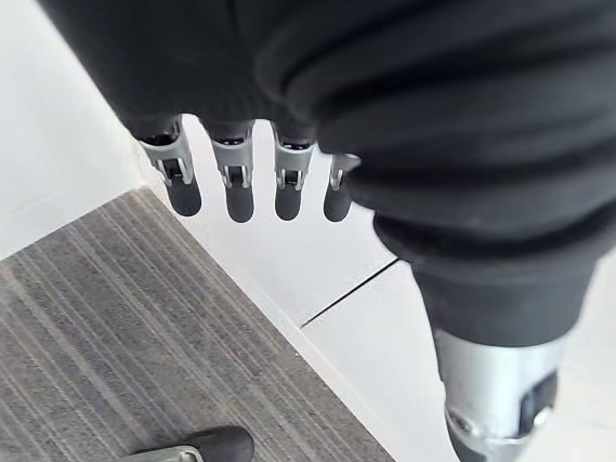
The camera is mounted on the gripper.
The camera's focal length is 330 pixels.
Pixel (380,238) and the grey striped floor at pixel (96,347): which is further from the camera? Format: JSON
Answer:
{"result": "grey striped floor at pixel (96,347)"}
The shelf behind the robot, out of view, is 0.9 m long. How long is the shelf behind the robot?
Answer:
0.9 m
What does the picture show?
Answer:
A black robotic hand with metal-jointed fingers is seen up close above a white surface and a grey striped floor.
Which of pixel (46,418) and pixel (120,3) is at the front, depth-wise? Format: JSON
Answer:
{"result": "pixel (120,3)"}
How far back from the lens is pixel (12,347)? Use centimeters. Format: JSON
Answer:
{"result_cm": 53.4}
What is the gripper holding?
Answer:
The gripper does not appear to be holding anything.
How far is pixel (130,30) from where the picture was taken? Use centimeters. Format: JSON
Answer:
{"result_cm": 6.4}
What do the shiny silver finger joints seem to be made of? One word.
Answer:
Metal
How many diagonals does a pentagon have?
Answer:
Five diagonals
